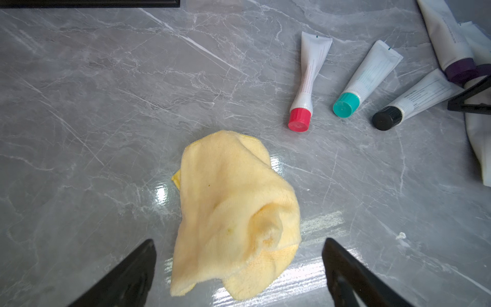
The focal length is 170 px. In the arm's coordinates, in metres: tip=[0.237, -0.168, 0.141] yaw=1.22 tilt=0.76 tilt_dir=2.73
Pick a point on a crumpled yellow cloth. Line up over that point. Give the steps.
Crumpled yellow cloth: at (234, 207)
Going straight down, the gripper lands at: (237, 229)
Error right in the image ≈ -0.004 m
Error up in the image ≈ 0.020 m
Image right, in the arm's axes = (cos(yaw), sin(yaw)) = (cos(1.22), sin(1.22)) = (0.344, 0.939)
Image up, in the arm's axes = (-sin(yaw), cos(yaw)) = (-0.939, 0.344)
Move = error right × image right + error up × image up = -0.004 × (0.344, 0.939) + 0.020 × (-0.939, 0.344) = (-0.020, 0.003) m
Goal = tip + move = (0.237, -0.168) + (-0.020, 0.003) = (0.217, -0.165) m
Length of the move = √((-0.020)² + 0.003²) = 0.02022 m
Lined up already (within 0.02 m)? 0.02022 ≥ 0.02, so no
